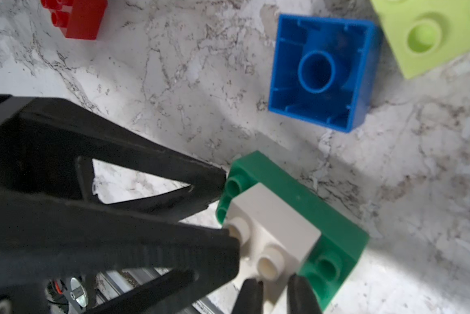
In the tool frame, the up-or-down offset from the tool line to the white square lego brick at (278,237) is 1.9 cm up.
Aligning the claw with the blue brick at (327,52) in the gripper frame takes 1.9 cm right and 7.2 cm up.
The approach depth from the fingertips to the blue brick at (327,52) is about 3.0 cm.
